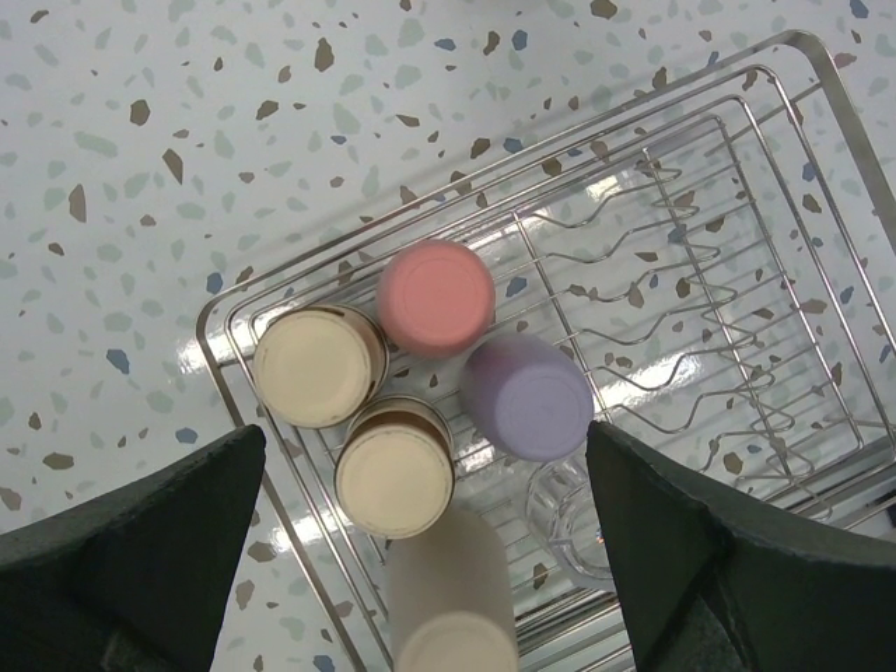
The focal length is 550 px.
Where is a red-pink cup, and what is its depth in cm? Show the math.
Position in the image: (436, 296)
Edge pixels: (393, 341), (478, 256)
Apparent span = sqrt((478 - 393)^2 + (341 - 256)^2) = 120 px
Actual span: about 6.2 cm
Distance from the camera = focal length * actual span / apparent span = 550 * 6.2 / 120 = 28.4 cm
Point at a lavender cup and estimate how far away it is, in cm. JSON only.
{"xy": [528, 396], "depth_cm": 28.1}
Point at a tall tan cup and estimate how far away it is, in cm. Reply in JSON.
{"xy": [451, 601], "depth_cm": 26.8}
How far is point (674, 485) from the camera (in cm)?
9.6
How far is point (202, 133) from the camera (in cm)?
39.8
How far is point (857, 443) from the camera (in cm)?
43.9
